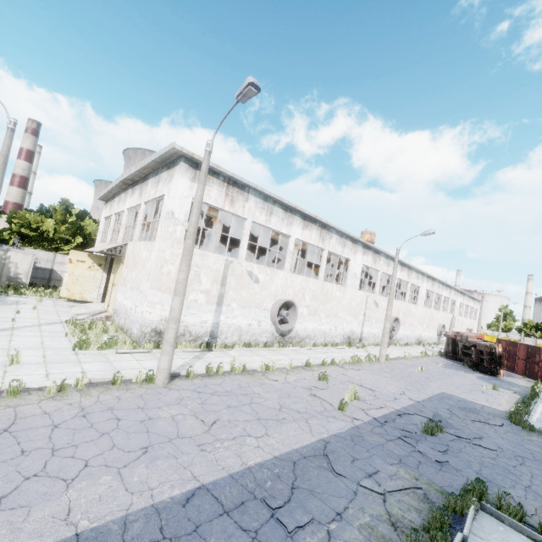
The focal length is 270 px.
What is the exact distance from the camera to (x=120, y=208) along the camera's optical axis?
21.9 m

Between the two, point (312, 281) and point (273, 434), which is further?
point (312, 281)

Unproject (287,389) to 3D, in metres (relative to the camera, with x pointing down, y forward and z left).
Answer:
(4.89, 11.15, -0.68)

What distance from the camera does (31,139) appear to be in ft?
244

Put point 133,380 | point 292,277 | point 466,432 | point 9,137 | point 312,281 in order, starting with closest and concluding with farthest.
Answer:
point 133,380, point 466,432, point 9,137, point 292,277, point 312,281

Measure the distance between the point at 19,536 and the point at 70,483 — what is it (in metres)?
1.00

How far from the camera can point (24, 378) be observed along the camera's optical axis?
816cm

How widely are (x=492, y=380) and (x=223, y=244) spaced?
28856mm

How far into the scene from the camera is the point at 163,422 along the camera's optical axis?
23.4ft

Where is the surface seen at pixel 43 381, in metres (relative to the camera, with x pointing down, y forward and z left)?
(3.21, 7.87, 6.60)

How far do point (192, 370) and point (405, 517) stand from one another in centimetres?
773

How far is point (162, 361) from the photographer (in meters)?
9.38

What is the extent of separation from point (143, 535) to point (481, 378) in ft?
84.1

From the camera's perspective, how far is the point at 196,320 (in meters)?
15.0

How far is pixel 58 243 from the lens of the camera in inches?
1177

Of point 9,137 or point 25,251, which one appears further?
point 25,251

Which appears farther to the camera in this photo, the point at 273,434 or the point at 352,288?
the point at 352,288

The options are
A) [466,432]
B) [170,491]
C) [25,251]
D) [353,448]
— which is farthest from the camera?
[25,251]

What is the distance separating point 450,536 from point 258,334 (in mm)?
13737

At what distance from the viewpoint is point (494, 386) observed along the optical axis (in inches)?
706

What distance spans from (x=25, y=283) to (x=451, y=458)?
3249cm

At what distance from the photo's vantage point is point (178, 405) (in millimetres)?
8188

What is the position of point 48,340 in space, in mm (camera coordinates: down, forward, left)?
(3060, 12016, 9857)
